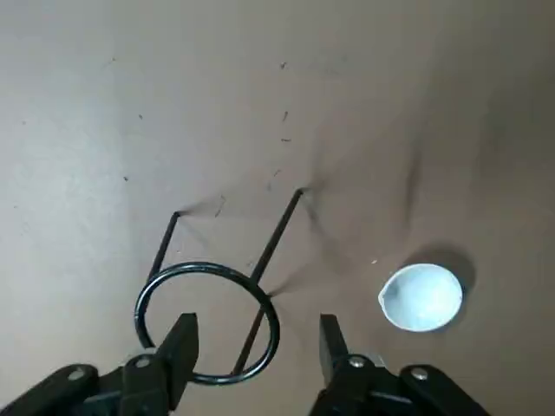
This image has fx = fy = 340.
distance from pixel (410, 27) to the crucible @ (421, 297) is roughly 22 cm
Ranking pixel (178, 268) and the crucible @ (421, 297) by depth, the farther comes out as the crucible @ (421, 297).
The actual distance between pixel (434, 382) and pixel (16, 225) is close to 37 cm.
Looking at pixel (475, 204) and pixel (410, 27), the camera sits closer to pixel (410, 27).
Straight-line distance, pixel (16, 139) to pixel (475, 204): 39 cm.
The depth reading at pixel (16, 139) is 29 cm.
